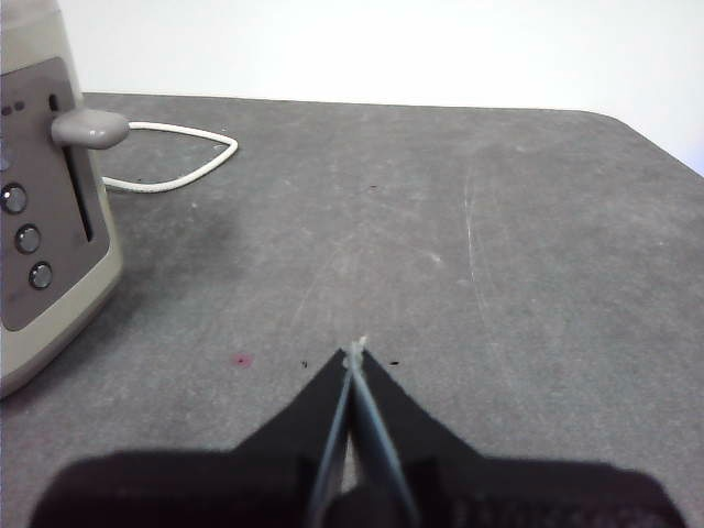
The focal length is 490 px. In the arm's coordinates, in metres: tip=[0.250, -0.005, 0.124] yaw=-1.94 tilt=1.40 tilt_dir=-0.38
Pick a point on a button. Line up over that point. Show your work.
Button: at (28, 239)
Where the gripper would land: below the picture
Error right in the picture ≈ -0.150 m
Error up in the picture ≈ 0.100 m
Picture right, in the arm's axes = (cos(yaw), sin(yaw)) = (cos(-1.94), sin(-1.94)) = (-0.361, -0.933)
Picture up, in the arm's axes = (-sin(yaw), cos(yaw)) = (0.933, -0.361)
Move = error right · picture right + error up · picture up = -0.150 · (-0.361, -0.933) + 0.100 · (0.933, -0.361) = (0.147, 0.104) m
Target = tip + move = (0.250, -0.005) + (0.147, 0.104) = (0.397, 0.099) m
Distance to move = √(0.147² + 0.104²) = 0.180 m
Lined up before the move (within 0.02 m)? 0.180 ≥ 0.02, so no
